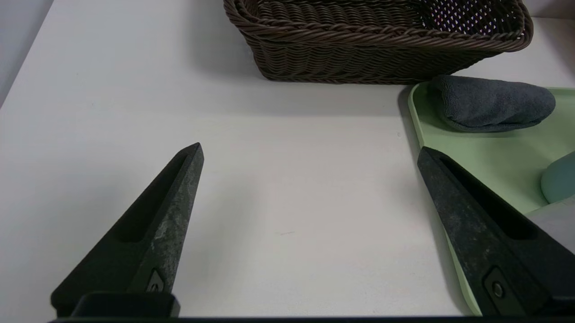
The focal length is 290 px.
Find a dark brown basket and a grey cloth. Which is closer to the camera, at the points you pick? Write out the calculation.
Dark brown basket: at (376, 41), depth: about 25.0 cm
Grey cloth: at (486, 106), depth: about 29.9 cm
Depths: 25.0 < 29.9
Closer to the camera: dark brown basket
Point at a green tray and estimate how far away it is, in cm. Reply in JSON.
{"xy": [508, 157], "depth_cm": 32.4}
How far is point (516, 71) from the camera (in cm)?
40.1
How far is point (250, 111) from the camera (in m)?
0.318
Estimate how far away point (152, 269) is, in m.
0.075
